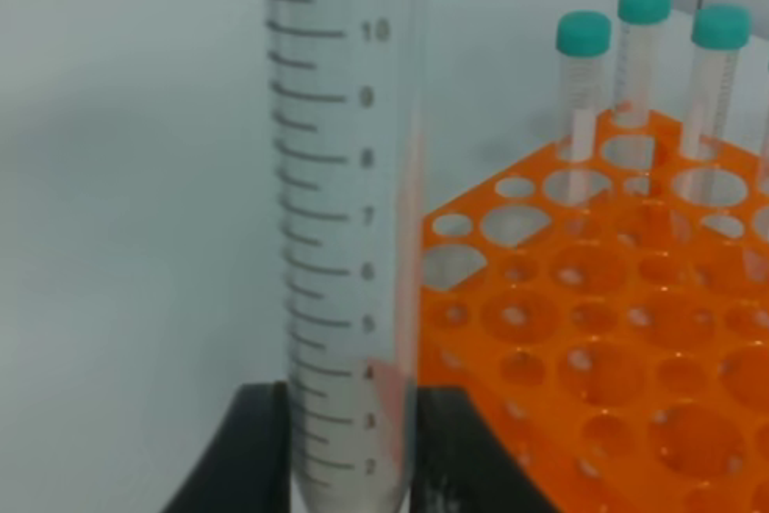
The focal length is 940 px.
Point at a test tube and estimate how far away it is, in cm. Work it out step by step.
Pixel: (721, 30)
Opposite edges: (707, 158), (724, 6)
Span in the image = sqrt((724 - 707)^2 + (158 - 6)^2) = 153 px
Actual span: about 6.3 cm
Distance from the camera = focal length * actual span / span in the image = 940 * 6.3 / 153 = 38.7 cm
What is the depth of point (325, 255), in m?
0.10
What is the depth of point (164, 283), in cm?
45.3
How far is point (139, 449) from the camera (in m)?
0.38
